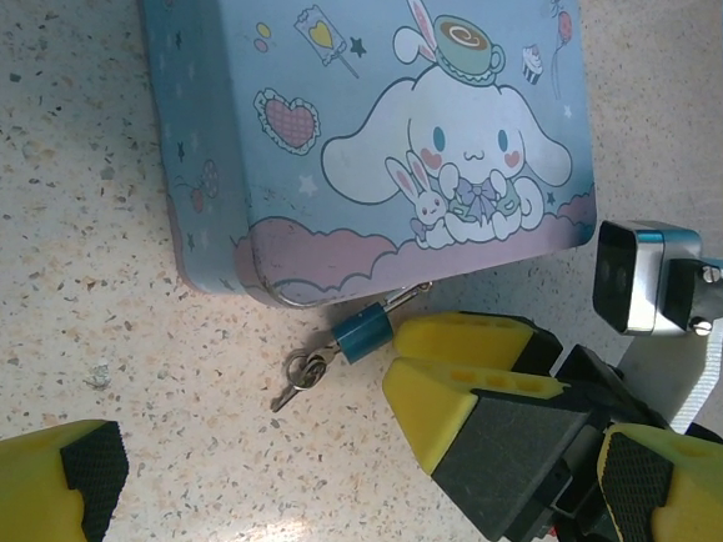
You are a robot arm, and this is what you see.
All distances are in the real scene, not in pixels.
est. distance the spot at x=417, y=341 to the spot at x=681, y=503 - 6.5 in
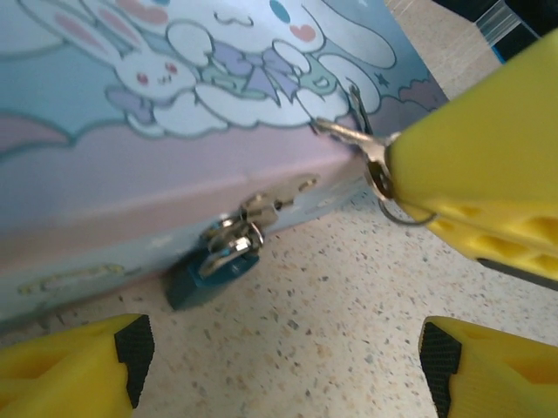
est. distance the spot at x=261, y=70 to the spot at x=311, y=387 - 4.4 in
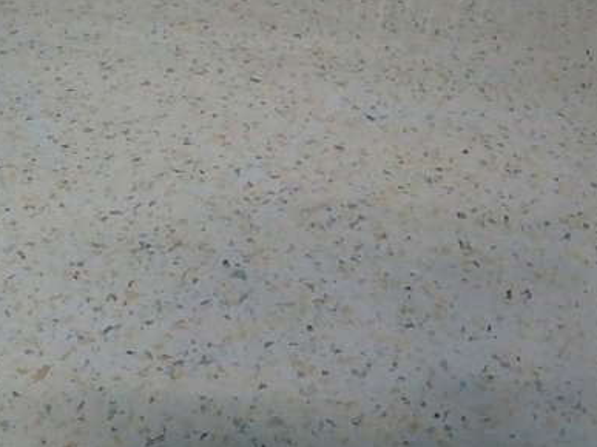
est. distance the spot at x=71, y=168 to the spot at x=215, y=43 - 4.3 in
